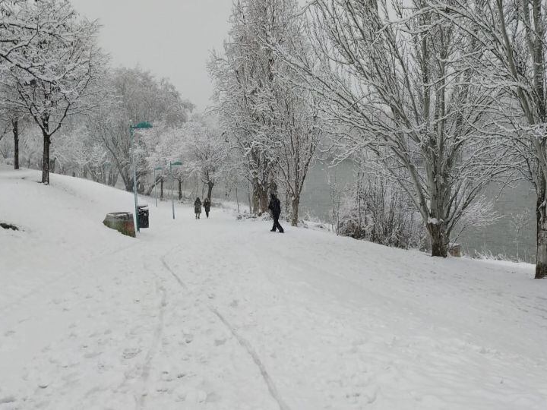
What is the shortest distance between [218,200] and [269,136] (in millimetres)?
28544

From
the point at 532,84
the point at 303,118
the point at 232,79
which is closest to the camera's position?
the point at 532,84

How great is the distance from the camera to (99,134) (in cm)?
3872

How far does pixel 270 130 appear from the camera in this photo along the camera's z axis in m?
18.8

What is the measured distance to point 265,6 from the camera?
1938 cm

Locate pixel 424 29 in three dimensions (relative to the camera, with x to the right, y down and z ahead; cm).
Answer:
(288, -335, 657)

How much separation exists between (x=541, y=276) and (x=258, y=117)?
15.5m

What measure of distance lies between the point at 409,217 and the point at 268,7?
50.2 feet

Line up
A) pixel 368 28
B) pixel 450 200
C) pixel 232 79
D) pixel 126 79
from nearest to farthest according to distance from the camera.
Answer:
pixel 368 28, pixel 450 200, pixel 232 79, pixel 126 79

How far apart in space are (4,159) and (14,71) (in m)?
51.5

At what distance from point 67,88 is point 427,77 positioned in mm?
16665

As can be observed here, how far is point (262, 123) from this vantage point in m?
20.3

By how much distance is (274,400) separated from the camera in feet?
10.4

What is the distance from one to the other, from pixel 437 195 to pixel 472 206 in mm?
11185

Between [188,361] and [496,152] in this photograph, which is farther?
[496,152]

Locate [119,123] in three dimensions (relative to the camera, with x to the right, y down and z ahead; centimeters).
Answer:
(-1586, -848, 3791)

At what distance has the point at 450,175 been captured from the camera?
10788 mm

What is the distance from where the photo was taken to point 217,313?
5.37 metres

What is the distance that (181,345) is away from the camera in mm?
4357

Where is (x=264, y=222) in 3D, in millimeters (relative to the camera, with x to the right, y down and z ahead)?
(-415, 937, 18659)

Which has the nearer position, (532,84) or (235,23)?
(532,84)

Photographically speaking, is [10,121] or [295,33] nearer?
[295,33]

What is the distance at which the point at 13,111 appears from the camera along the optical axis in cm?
2100
